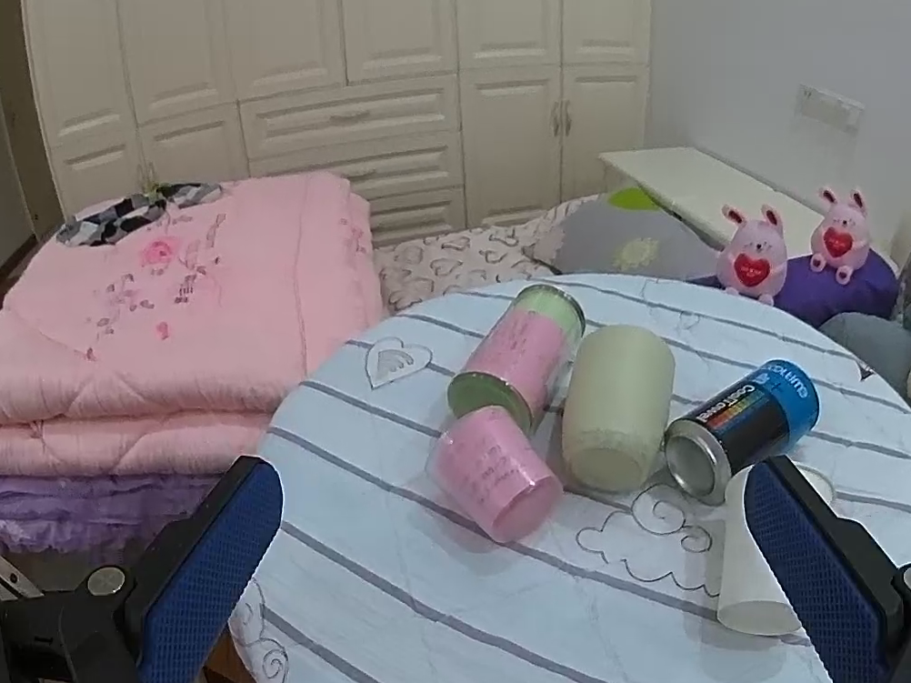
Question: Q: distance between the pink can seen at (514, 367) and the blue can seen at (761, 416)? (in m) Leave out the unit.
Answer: 0.175

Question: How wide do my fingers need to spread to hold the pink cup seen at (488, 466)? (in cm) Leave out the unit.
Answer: 5.8

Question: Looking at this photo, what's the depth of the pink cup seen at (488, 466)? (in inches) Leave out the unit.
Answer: 12.8

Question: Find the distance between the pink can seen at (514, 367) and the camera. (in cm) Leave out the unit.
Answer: 39.2

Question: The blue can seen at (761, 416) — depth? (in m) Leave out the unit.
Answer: 0.342

